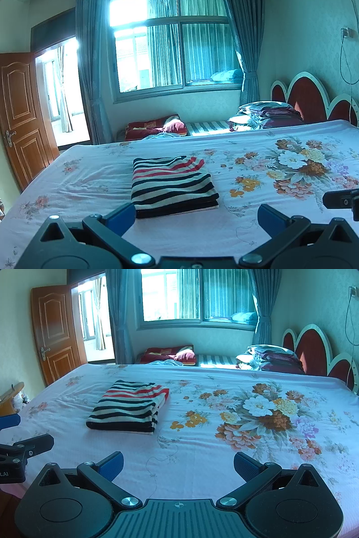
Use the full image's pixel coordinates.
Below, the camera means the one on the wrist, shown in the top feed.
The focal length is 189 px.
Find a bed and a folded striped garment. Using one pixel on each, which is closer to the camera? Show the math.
Bed: at (252, 236), depth ≈ 36.9 cm
Folded striped garment: at (173, 186), depth ≈ 49.3 cm
Comparison: 36.9 < 49.3
Closer: bed
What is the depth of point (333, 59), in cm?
116.3
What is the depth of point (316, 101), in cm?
147.7
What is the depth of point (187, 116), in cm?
230.5
